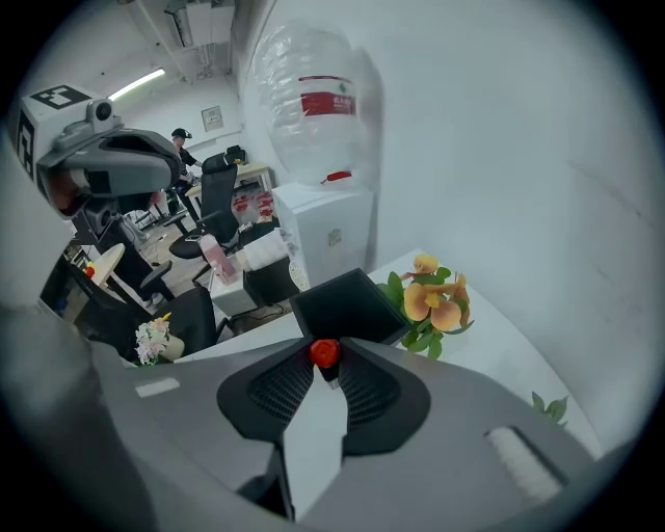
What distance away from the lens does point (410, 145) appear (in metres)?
0.313

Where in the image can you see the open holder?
[348, 309]

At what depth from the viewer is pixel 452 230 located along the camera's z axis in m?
0.315

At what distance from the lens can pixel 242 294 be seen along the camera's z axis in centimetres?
97.1

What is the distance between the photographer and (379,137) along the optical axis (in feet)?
1.228

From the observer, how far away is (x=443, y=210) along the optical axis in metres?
0.318

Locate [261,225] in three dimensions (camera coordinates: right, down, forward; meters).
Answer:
(-0.491, -0.262, 1.038)

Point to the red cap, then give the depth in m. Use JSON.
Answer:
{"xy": [324, 354], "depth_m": 0.096}

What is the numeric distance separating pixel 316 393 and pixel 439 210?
0.447 metres

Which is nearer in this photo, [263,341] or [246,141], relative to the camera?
[263,341]

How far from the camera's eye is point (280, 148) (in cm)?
39.4

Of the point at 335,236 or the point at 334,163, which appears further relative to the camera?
the point at 335,236

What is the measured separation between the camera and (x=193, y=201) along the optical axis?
1.342m

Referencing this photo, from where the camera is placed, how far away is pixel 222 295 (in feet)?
3.001

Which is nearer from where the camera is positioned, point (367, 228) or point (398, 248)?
point (398, 248)

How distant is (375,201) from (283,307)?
3.177 ft

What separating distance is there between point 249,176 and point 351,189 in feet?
5.182

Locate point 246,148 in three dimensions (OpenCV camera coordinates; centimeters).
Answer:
(-202.9, -277.8, 301.5)

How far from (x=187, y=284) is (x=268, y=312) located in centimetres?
125.3
